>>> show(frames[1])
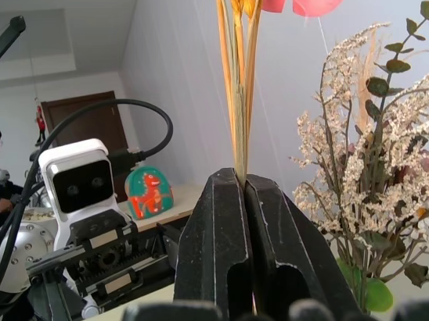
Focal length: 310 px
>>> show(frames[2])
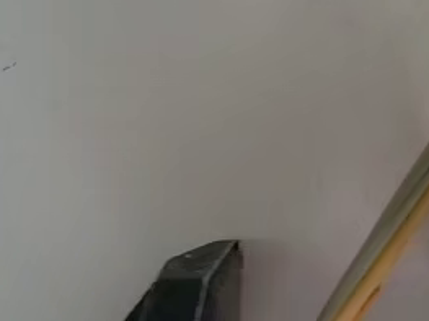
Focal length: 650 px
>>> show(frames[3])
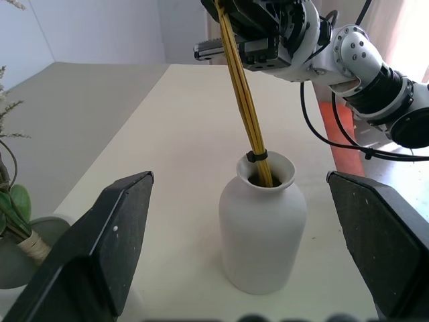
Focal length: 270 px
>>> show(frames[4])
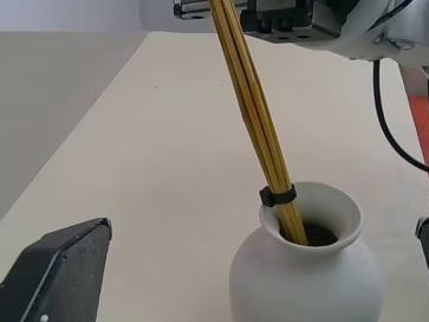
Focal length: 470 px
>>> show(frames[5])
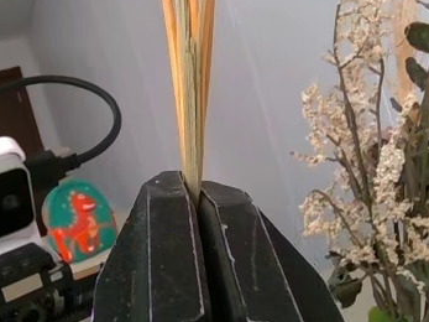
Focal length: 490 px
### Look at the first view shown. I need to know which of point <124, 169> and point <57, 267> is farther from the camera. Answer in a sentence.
Out of point <124, 169> and point <57, 267>, the one further from the camera is point <124, 169>.

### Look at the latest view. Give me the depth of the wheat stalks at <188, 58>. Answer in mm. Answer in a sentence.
The wheat stalks at <188, 58> are at a depth of 80 millimeters.

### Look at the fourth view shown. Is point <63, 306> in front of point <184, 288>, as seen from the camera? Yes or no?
Yes.

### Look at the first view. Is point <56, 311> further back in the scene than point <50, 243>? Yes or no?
No.

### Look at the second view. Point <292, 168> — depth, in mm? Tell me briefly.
The camera sees point <292, 168> at a depth of 109 millimeters.

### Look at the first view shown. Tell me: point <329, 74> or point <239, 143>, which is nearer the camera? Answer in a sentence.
Of point <329, 74> and point <239, 143>, nearest the camera position is point <239, 143>.

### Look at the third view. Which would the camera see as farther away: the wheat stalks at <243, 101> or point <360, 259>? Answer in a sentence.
Comparing the wheat stalks at <243, 101> with point <360, 259>, the object at greater depth is the wheat stalks at <243, 101>.

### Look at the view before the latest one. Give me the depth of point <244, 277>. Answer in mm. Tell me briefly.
In camera coordinates, point <244, 277> has a depth of 218 millimeters.

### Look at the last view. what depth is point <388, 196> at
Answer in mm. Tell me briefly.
From the lens, point <388, 196> is about 227 millimeters away.

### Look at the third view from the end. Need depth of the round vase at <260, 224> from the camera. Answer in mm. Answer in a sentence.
From the lens, the round vase at <260, 224> is about 206 millimeters away.

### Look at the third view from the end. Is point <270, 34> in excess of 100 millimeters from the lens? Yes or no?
Yes.

